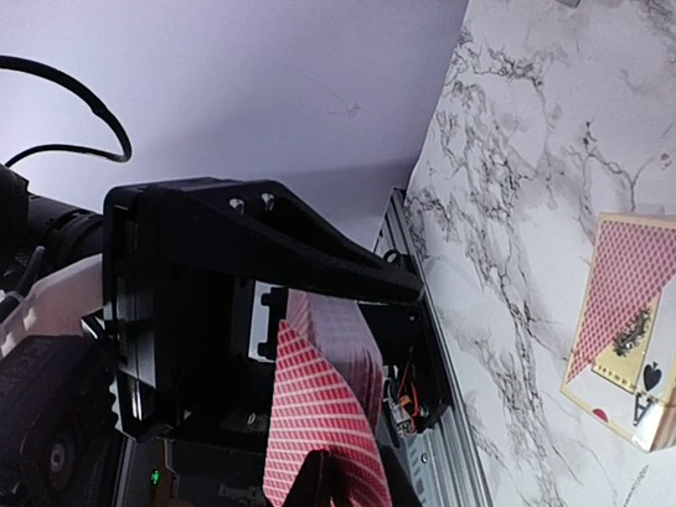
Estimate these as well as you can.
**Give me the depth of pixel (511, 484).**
Roughly 0.235 m

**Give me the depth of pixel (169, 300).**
Roughly 0.132 m

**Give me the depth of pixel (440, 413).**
Roughly 0.352 m

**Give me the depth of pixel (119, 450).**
Roughly 4.000 m

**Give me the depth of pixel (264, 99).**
Roughly 0.487 m

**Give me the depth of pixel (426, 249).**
Roughly 0.444 m

